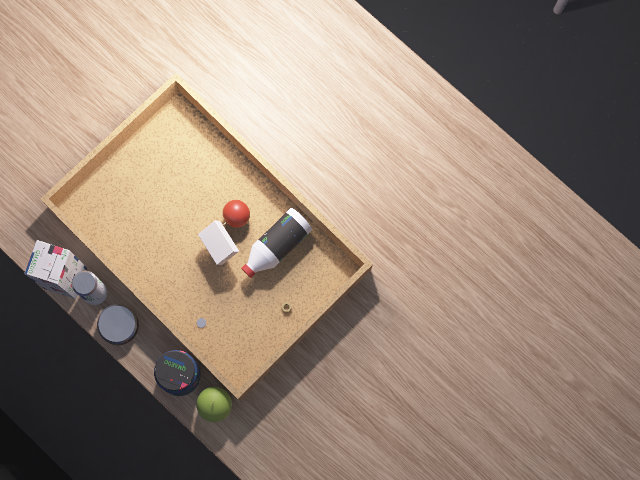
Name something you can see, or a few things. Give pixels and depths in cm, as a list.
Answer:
- box (218, 242): 252.3 cm

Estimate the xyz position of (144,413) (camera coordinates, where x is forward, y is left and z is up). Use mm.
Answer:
(3404, 501, -495)

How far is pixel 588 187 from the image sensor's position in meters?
3.555

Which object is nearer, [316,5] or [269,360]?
[269,360]

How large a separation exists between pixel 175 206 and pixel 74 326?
0.984m

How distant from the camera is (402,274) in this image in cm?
259.0

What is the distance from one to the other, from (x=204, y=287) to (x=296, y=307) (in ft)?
0.668

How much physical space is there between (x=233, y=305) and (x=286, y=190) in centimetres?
27.3

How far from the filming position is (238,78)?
105.30 inches

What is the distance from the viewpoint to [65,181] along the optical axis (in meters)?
2.545

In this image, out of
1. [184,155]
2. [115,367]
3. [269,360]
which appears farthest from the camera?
[115,367]

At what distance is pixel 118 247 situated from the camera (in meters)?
2.591

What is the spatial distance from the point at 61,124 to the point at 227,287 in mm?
524

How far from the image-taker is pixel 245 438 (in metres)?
2.515

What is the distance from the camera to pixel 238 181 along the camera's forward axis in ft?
8.608

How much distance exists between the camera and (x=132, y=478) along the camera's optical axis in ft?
11.048

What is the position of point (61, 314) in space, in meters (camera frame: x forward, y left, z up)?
(3.459, 0.750, -0.216)
